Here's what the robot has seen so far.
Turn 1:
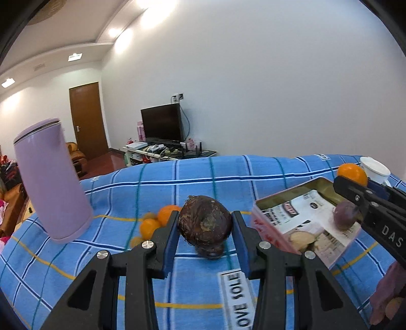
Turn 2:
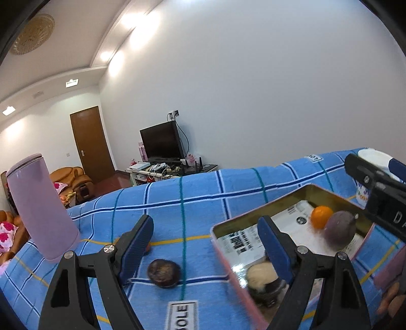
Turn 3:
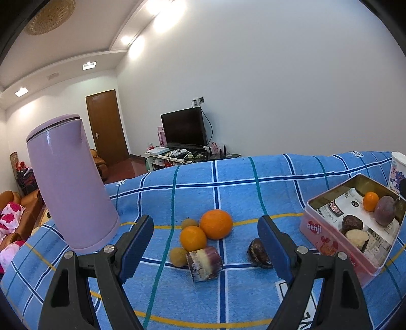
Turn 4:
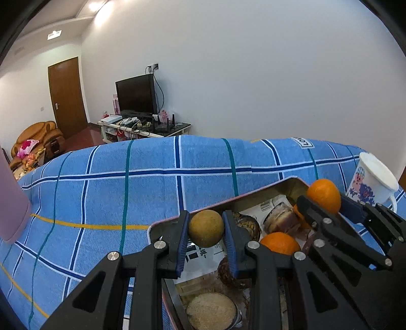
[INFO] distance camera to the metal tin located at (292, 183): 19.2 cm.
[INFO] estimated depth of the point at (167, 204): 20.0 cm.
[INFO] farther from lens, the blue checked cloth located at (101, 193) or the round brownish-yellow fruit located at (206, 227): The blue checked cloth.
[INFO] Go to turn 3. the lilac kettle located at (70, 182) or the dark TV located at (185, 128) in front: The lilac kettle.
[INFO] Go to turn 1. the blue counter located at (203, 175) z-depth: 32.0 cm.
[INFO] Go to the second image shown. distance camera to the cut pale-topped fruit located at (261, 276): 11.4 cm.
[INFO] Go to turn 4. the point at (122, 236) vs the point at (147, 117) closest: The point at (122, 236).
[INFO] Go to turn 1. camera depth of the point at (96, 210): 29.1 cm.
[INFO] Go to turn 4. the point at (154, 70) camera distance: 133.8 cm.
